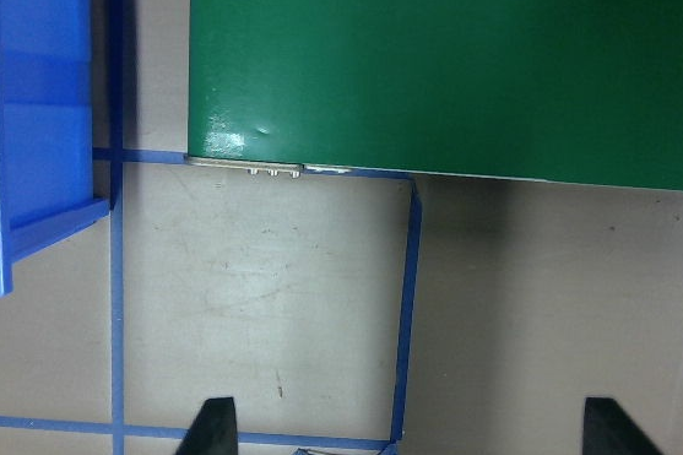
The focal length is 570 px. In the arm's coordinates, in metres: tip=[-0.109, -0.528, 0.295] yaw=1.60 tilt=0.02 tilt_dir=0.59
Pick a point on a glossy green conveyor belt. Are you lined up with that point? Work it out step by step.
Glossy green conveyor belt: at (350, 48)
Spot straight below the gripper: (384, 225)
Offset right in the image ~ -0.022 m
Offset up in the image ~ 0.131 m
Image right, in the arm's axes = (cos(yaw), sin(yaw)) = (cos(1.60), sin(1.60)) = (-0.029, 1.000)
Image up, in the arm's axes = (-sin(yaw), cos(yaw)) = (-1.000, -0.029)
Move = offset right * image right + offset up * image up = -0.022 * (-0.029, 1.000) + 0.131 * (-1.000, -0.029) = (-0.130, -0.026) m
Target = tip + move = (-0.109, -0.528) + (-0.130, -0.026) = (-0.239, -0.554) m
Length of the move = sqrt((-0.130)**2 + (-0.026)**2) = 0.133 m
Lined up (within 0.02 m)? 0.133 >= 0.02, so no
